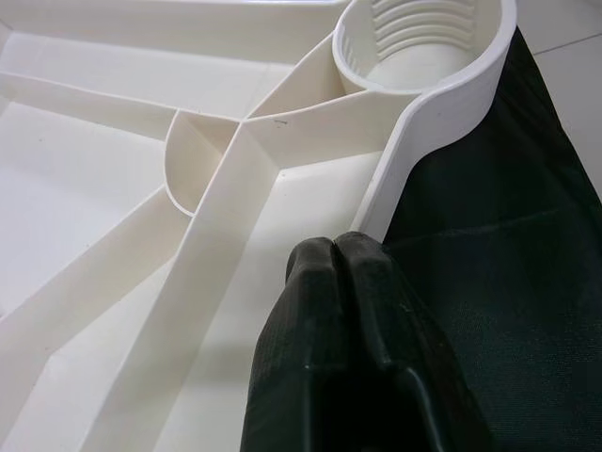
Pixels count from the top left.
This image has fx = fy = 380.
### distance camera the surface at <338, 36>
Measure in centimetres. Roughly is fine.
13 cm.

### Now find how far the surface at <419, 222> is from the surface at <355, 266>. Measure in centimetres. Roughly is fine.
5 cm.

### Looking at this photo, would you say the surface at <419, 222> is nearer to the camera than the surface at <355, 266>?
No.

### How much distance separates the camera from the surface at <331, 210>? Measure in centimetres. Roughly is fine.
13 cm.

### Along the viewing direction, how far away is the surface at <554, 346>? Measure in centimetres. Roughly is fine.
9 cm.

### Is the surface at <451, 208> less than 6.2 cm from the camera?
No.

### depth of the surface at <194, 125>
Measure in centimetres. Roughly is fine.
15 cm.

